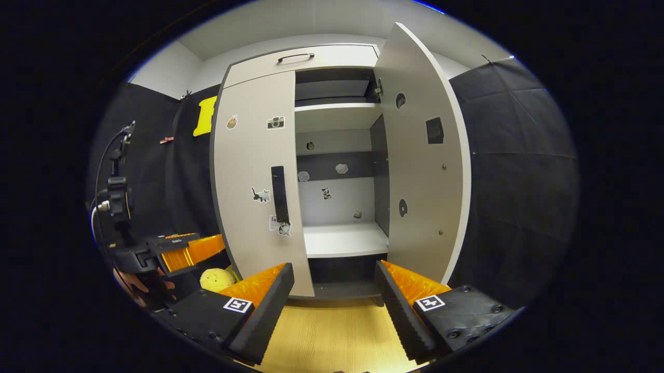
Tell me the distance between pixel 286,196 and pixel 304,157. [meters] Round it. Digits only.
0.33
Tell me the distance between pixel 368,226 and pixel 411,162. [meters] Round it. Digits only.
0.39
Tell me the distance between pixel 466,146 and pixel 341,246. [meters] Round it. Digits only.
0.42
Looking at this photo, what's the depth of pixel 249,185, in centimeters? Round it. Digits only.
35
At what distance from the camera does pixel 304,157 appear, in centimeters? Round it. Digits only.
63
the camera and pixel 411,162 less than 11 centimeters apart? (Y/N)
N
